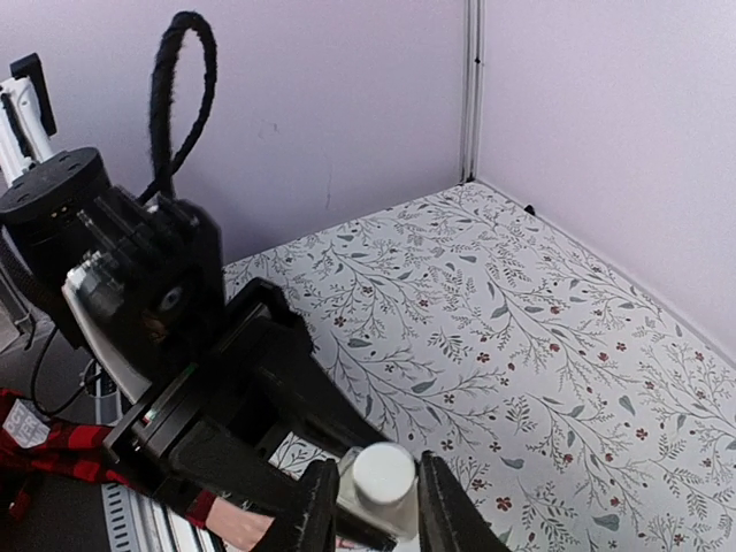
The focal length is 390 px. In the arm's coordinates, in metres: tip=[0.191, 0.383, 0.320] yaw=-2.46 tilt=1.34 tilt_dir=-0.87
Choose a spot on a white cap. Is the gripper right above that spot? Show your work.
White cap: at (382, 472)
Going straight down, the gripper lands at: (374, 474)
Offset right in the picture ~ 0.002 m
Offset up in the picture ~ -0.003 m
Picture right, in the arm's axes = (cos(yaw), sin(yaw)) = (cos(-2.46), sin(-2.46)) = (-0.777, -0.630)
Picture up, in the arm's axes = (-sin(yaw), cos(yaw)) = (0.630, -0.777)
Move = offset right * picture right + offset up * picture up = 0.002 * (-0.777, -0.630) + (-0.003) * (0.630, -0.777) = (-0.003, 0.001) m
Target = tip + move = (0.191, 0.383) + (-0.003, 0.001) = (0.188, 0.384) m
Length of the move = sqrt((-0.003)**2 + 0.001**2) = 0.003 m
Lined up (within 0.02 m)? 0.003 < 0.02, so yes
